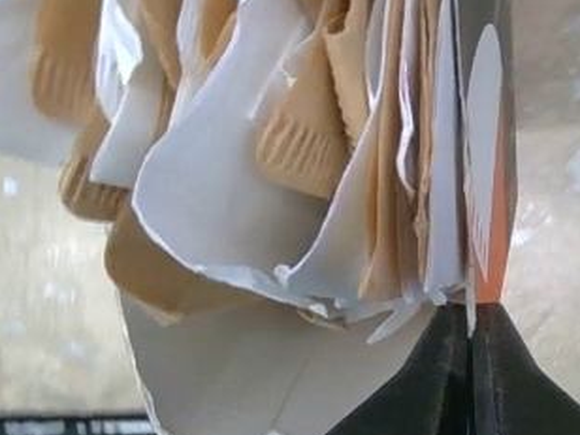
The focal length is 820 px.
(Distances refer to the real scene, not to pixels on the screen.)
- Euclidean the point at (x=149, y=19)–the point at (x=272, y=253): 52 mm.
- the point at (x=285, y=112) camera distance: 153 mm.
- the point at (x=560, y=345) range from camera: 302 mm.
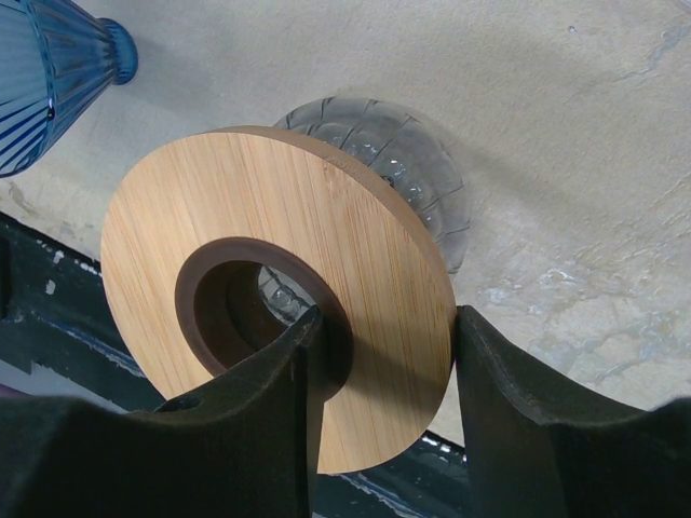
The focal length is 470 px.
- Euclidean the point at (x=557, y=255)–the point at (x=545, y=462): 173 mm.
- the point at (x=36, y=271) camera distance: 349 mm.
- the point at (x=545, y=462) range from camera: 57 mm.
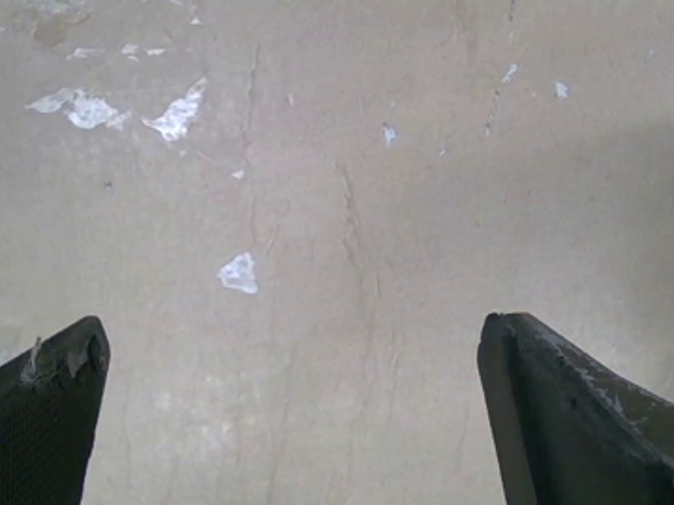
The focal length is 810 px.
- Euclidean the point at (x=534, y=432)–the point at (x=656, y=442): 44 mm.
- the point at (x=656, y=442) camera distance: 92 mm.
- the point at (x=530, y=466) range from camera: 135 mm.
